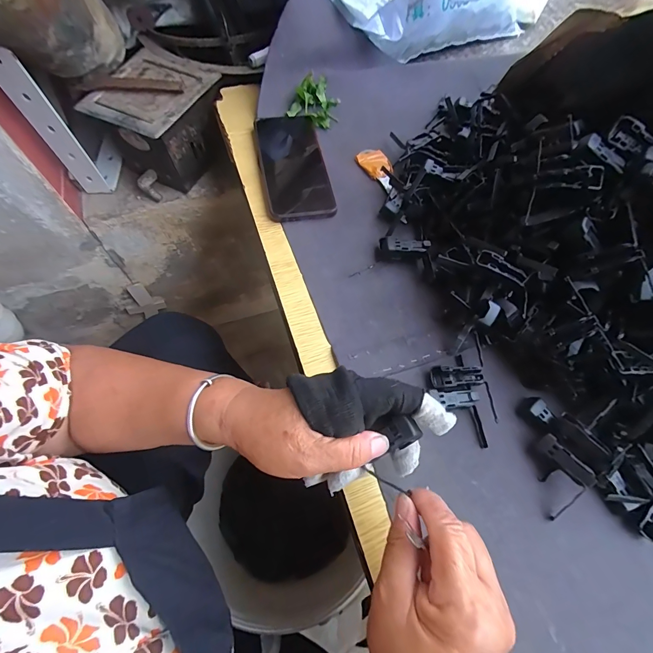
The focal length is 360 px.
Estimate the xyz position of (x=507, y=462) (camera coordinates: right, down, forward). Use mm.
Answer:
(157, 118, 309)

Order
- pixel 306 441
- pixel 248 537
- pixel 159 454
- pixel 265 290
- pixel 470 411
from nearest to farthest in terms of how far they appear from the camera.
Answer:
pixel 306 441
pixel 470 411
pixel 159 454
pixel 248 537
pixel 265 290

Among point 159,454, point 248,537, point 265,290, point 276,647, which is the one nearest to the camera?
point 159,454

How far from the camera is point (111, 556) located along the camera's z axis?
0.233 m

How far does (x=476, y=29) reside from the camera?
0.683 metres

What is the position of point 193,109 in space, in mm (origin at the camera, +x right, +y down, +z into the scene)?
(-175, -285, 468)

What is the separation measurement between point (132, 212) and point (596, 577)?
66.4cm

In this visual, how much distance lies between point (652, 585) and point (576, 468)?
0.103 m

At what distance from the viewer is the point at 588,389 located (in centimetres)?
31.5

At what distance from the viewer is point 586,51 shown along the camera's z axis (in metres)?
0.357

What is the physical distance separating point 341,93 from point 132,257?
1.379 ft

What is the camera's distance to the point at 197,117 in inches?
19.17

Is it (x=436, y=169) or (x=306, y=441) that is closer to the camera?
(x=306, y=441)

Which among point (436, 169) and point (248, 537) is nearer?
point (436, 169)

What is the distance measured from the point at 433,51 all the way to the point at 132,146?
0.573m

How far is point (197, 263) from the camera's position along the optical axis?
664 millimetres

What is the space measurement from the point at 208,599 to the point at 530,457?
284mm

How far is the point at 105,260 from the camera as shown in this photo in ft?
1.918

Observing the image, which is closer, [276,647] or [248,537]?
[276,647]

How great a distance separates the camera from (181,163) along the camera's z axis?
0.496 metres

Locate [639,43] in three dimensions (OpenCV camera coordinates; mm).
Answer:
(269, -244, 306)

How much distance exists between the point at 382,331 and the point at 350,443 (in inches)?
6.02

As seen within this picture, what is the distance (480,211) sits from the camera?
361 millimetres
